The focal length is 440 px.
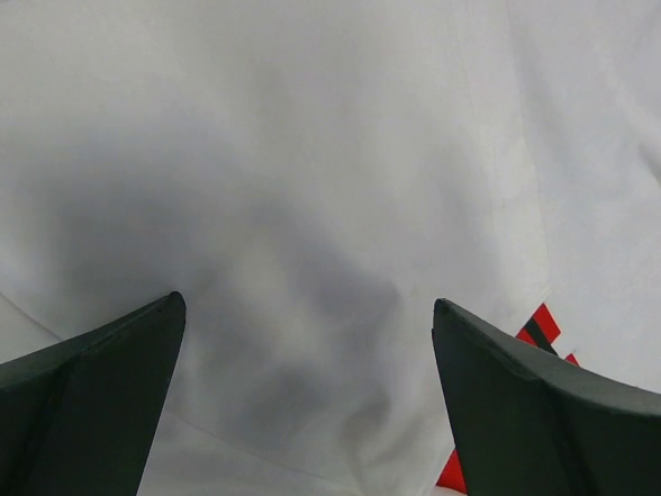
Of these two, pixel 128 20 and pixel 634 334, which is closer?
pixel 128 20

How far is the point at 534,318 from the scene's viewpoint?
23.1cm

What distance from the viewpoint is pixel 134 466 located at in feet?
0.37

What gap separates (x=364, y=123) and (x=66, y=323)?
0.405 feet

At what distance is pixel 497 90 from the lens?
184 mm

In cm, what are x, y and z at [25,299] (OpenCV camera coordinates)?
(-9.5, 1.6, 13.3)

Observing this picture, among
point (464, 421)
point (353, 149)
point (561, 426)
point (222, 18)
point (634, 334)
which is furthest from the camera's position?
point (634, 334)

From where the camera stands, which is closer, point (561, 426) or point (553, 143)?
point (561, 426)

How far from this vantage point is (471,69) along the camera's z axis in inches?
6.94

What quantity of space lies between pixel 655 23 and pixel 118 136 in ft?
0.80

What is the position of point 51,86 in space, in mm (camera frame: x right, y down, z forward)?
(-79, -46, 122)

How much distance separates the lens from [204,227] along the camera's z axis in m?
0.15

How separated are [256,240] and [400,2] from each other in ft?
0.33

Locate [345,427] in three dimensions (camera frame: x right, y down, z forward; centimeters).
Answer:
(0.7, 8.2, 19.9)

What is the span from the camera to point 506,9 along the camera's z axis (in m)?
0.18

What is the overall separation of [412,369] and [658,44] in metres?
0.20

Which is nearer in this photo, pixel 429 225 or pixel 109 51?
pixel 109 51

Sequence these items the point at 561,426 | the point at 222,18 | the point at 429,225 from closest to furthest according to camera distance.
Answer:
the point at 561,426, the point at 222,18, the point at 429,225

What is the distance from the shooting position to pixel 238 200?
0.15m

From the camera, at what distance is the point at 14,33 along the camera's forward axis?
11.6 centimetres

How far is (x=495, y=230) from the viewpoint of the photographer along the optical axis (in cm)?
20.4

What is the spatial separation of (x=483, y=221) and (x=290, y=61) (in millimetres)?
110

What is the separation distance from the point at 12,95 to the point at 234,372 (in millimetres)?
115
